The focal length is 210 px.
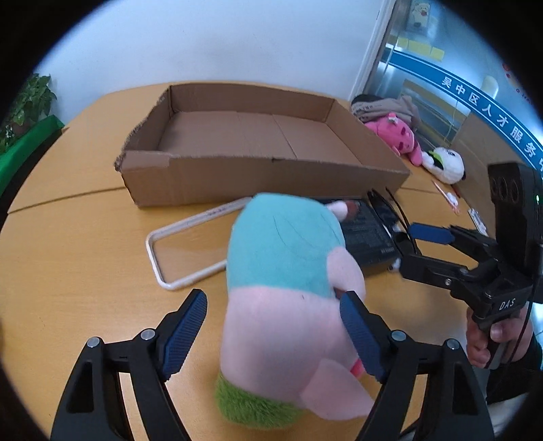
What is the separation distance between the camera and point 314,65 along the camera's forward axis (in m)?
0.765

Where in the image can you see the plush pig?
(288, 271)

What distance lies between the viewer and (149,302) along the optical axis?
0.163 m

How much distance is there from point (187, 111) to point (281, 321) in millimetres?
511

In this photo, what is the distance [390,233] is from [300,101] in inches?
16.97

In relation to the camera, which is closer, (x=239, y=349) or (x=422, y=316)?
(x=239, y=349)

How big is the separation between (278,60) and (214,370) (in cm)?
109.6

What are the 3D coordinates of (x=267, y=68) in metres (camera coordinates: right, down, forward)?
(-0.029, -0.780, 0.749)

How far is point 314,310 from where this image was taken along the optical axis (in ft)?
0.330

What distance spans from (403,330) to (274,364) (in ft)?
0.631

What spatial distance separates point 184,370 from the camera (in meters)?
0.135

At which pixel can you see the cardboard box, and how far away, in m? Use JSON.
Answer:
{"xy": [265, 179], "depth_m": 0.235}

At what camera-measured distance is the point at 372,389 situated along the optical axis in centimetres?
14.8

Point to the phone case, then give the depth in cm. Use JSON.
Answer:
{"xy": [190, 244], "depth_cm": 21.1}

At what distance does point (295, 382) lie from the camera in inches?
3.57

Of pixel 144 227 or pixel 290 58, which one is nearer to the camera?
pixel 144 227

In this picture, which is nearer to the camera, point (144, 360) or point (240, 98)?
point (144, 360)

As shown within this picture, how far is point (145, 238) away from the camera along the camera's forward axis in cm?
20.1

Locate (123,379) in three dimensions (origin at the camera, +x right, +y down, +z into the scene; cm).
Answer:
(-12.9, 12.4, 11.1)

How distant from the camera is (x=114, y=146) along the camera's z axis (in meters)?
0.294
